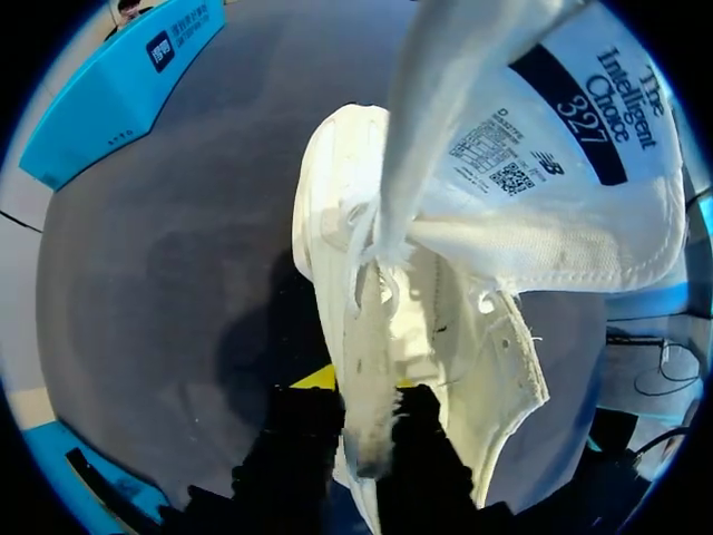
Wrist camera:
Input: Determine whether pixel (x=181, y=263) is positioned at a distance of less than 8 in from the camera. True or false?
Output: true
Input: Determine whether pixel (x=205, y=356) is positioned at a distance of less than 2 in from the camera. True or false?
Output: false
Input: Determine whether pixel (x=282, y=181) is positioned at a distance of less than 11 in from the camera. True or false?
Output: true
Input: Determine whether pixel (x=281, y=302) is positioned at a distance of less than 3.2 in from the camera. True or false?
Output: false
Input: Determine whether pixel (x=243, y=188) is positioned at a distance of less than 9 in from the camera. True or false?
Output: true
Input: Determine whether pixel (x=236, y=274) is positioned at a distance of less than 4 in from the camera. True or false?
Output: false
